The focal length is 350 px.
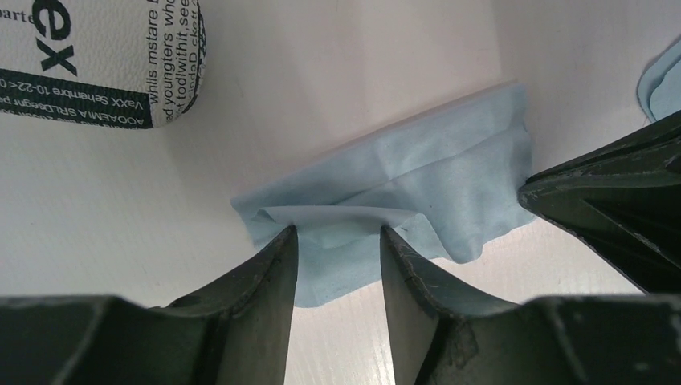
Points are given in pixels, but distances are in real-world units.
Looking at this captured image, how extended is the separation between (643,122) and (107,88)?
0.222m

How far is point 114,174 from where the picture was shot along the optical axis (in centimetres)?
14.8

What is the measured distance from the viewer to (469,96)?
15.2 cm

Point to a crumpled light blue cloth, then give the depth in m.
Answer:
(434, 176), 0.155 m

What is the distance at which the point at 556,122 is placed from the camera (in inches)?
6.20

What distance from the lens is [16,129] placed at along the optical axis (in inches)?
5.52

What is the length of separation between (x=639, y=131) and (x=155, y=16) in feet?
0.520

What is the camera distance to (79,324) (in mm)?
32

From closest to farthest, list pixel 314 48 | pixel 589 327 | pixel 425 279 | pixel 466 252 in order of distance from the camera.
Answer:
pixel 589 327 → pixel 425 279 → pixel 314 48 → pixel 466 252

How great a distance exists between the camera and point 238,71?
0.142m

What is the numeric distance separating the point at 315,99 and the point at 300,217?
0.051 meters

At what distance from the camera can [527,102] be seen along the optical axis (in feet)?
0.503

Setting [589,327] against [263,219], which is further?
[263,219]

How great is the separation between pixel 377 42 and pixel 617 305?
0.437ft

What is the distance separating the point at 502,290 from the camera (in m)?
0.177

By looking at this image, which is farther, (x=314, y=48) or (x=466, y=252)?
(x=466, y=252)

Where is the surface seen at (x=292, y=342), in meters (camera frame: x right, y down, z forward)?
(-0.026, 0.075, 0.175)

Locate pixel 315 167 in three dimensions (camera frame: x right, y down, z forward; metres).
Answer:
(-0.012, -0.012, 0.152)
